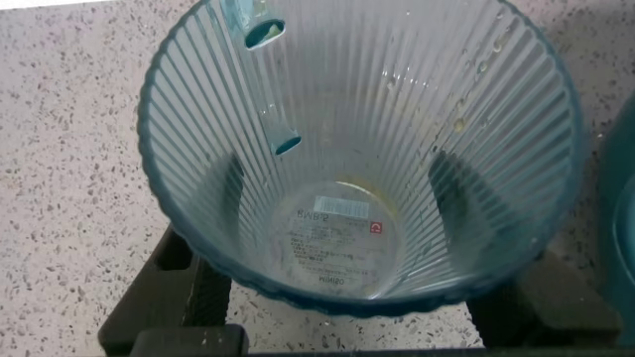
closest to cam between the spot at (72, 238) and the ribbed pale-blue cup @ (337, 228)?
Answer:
the ribbed pale-blue cup @ (337, 228)
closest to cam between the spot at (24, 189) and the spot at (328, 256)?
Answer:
the spot at (328, 256)
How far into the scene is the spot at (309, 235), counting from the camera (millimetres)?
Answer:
~169mm
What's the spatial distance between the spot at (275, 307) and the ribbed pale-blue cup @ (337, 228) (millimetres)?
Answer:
~56mm
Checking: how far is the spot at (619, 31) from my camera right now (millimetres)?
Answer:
~188mm
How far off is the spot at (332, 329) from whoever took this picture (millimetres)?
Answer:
~170mm
